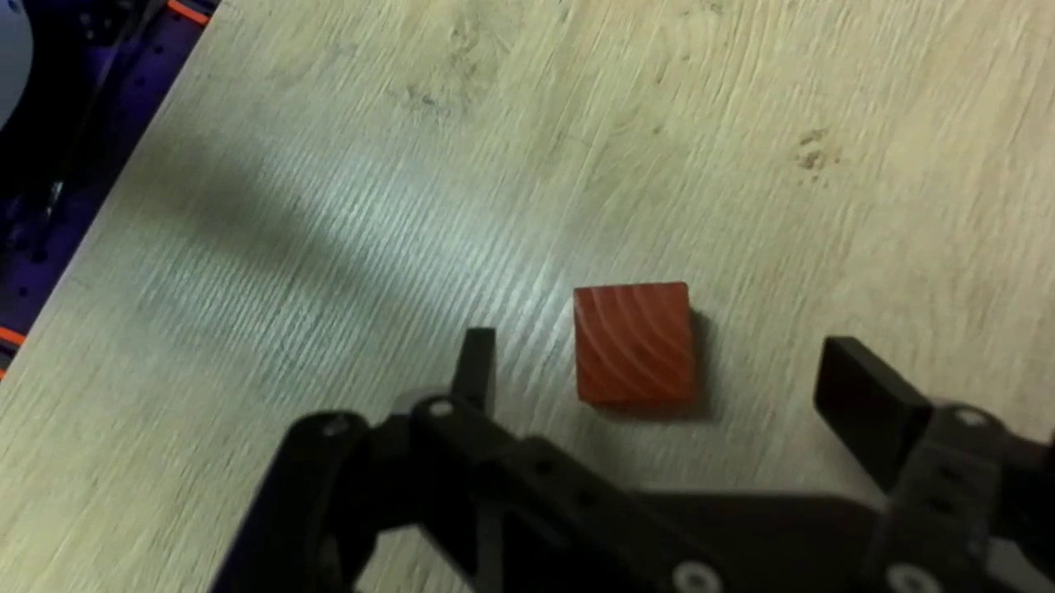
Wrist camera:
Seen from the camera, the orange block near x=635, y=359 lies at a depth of 21.2 centimetres.
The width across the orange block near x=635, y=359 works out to 4.1 centimetres.
